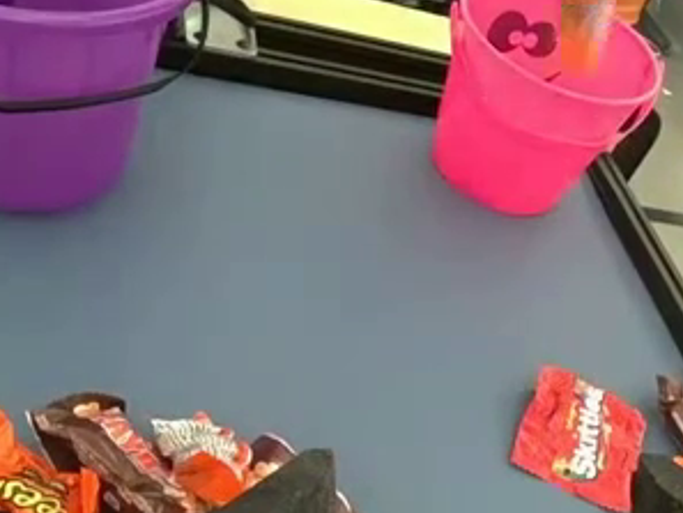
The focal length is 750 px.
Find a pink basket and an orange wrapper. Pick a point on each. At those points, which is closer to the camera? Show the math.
Pink basket: at (530, 123), depth ~ 47.6 cm
Orange wrapper: at (3, 479), depth ~ 26.9 cm
Compare the depths: 26.9 < 47.6
Closer to the camera: orange wrapper
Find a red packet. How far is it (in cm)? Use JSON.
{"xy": [580, 435], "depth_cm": 41.8}
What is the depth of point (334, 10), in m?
0.642
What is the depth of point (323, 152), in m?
0.519
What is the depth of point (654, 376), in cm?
49.2
